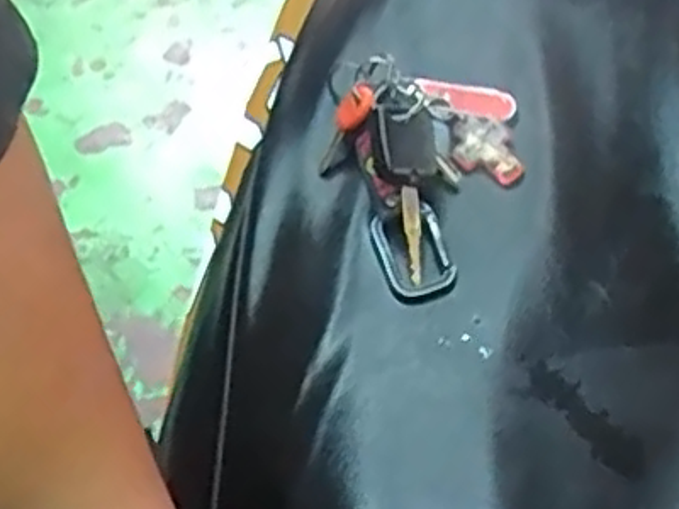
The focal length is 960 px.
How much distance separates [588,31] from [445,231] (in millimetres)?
148

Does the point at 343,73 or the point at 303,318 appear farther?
the point at 343,73

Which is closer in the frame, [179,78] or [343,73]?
[343,73]

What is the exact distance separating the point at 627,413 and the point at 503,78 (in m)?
0.214

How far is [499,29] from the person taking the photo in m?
0.547

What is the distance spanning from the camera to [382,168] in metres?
0.473

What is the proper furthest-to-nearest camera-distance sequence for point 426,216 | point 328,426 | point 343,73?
point 343,73
point 426,216
point 328,426

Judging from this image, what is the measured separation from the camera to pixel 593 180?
483mm

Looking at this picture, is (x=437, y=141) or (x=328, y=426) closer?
(x=328, y=426)

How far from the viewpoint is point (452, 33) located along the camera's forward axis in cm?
56.7

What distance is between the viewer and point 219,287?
51.5cm

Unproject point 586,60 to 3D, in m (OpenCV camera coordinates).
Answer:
(0.134, -0.105, 0.518)

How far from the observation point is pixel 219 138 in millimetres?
1903

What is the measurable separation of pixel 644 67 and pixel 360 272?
0.190m

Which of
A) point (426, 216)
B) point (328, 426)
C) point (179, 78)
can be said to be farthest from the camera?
point (179, 78)

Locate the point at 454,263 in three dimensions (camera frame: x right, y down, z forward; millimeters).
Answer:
(56, 5, 462)

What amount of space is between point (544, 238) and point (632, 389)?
9.0 cm

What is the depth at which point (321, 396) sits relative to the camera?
432 mm

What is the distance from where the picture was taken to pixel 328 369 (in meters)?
0.436

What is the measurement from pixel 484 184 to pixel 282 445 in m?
0.167

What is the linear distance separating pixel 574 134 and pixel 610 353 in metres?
0.127

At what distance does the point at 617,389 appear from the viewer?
16.36 inches

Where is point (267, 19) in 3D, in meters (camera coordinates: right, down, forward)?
(-0.154, -0.506, 2.094)
